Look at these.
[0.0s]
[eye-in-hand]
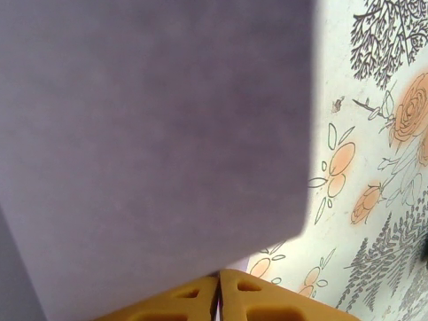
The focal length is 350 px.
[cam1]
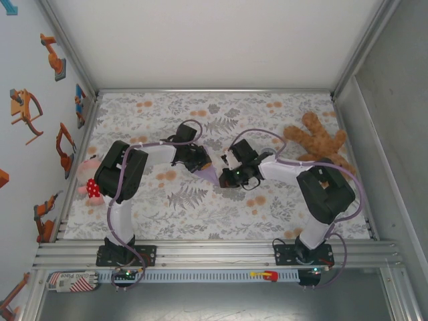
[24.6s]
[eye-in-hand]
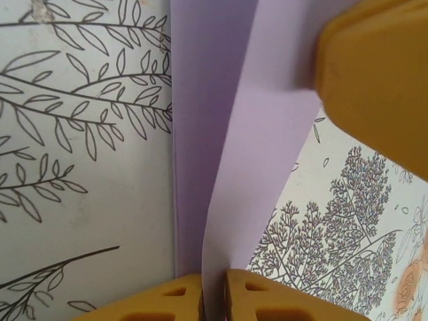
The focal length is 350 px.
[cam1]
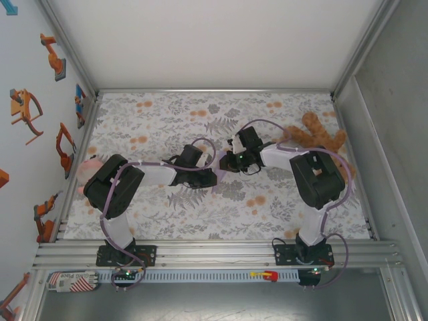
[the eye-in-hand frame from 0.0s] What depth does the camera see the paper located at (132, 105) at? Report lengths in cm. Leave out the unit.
6.1
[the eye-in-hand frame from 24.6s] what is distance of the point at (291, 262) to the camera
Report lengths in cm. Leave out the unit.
12.1
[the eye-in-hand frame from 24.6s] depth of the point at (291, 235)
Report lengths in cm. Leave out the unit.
11.8
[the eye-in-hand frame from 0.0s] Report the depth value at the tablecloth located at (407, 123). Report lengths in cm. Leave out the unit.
12.9
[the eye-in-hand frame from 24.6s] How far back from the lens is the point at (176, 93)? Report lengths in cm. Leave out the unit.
7.8
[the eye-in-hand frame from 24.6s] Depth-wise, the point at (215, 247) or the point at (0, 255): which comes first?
point at (0, 255)
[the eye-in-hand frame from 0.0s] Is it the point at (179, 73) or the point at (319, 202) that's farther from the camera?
point at (319, 202)
